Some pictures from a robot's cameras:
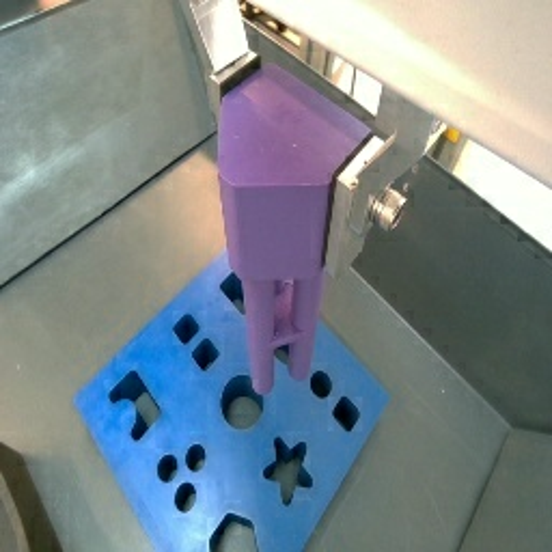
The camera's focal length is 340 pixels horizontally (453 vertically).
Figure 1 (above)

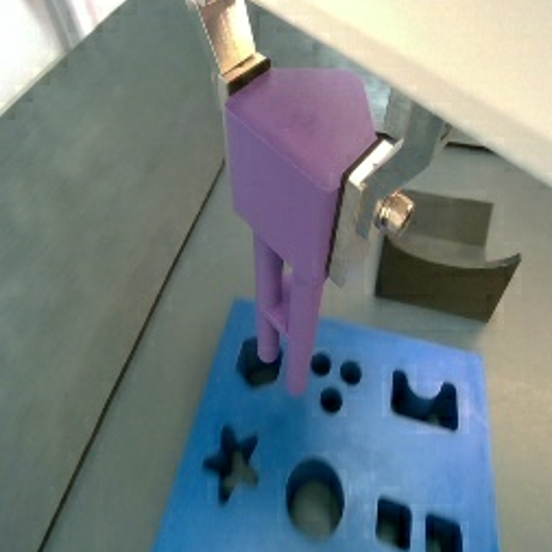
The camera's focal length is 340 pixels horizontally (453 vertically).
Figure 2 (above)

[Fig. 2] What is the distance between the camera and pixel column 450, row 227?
40.8 centimetres
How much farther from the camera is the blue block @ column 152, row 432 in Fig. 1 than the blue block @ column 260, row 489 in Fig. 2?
6.7 centimetres
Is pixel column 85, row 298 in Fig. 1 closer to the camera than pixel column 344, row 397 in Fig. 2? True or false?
false
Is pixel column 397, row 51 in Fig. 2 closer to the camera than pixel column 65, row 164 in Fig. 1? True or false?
true
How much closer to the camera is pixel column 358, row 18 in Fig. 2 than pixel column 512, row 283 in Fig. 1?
25.7 centimetres
